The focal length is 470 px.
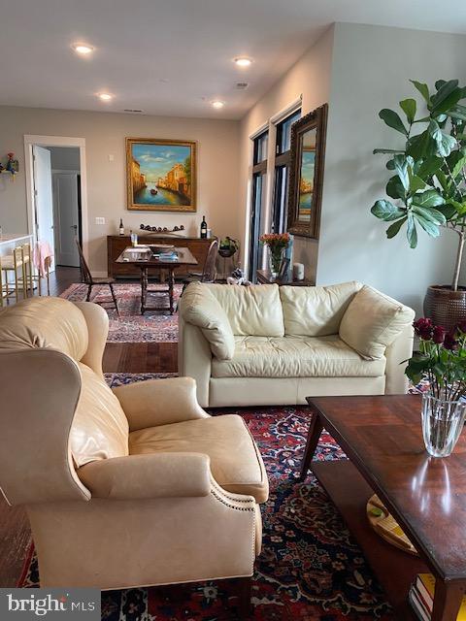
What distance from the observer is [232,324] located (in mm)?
3473

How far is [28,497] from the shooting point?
1.34 meters

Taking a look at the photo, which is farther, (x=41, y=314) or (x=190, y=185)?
(x=190, y=185)

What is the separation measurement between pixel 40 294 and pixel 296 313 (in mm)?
4842

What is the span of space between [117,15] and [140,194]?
4.67 metres

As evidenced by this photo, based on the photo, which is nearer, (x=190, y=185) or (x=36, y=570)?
(x=36, y=570)

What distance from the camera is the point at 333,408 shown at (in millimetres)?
2211

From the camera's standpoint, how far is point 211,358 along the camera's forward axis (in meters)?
3.05

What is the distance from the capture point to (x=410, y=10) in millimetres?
3646

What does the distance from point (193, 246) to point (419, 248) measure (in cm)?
462

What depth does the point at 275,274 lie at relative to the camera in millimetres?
4848

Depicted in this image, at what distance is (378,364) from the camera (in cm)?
320

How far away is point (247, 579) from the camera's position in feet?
5.17

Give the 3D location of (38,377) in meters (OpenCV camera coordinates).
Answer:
(-0.52, 0.18, 1.27)

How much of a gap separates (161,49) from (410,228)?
306 centimetres

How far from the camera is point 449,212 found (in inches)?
148

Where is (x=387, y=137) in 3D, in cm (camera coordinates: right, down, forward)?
(137, -153, 417)

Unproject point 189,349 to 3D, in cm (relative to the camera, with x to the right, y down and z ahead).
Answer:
(-28, 25, 301)

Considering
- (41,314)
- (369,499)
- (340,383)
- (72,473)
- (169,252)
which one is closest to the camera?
(72,473)

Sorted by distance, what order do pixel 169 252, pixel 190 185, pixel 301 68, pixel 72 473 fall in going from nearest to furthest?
pixel 72 473, pixel 301 68, pixel 169 252, pixel 190 185

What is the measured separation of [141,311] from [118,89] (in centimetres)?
310

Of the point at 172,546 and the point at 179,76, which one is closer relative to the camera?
the point at 172,546

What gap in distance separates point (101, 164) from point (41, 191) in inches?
46.5
